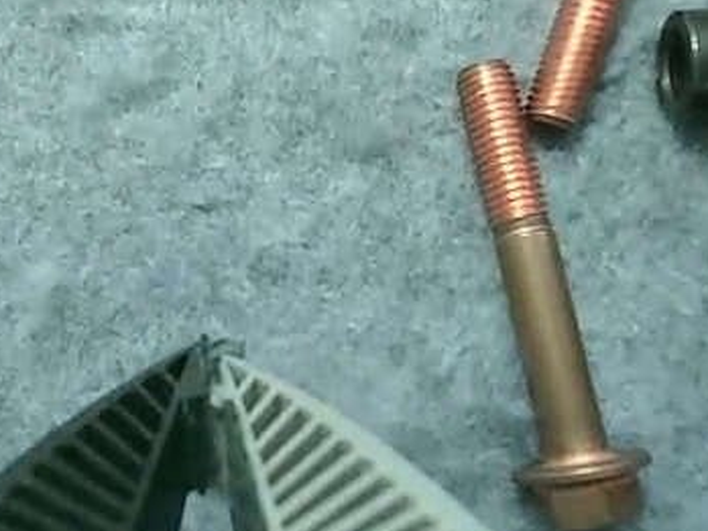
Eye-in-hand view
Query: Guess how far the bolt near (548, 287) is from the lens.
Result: 14.9 cm
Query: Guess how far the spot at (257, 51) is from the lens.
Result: 16.0 cm
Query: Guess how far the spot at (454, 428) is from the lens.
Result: 15.6 cm
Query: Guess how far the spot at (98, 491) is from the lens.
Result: 10.0 cm
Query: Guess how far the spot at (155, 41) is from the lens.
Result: 16.0 cm
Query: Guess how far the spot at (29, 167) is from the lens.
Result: 15.8 cm
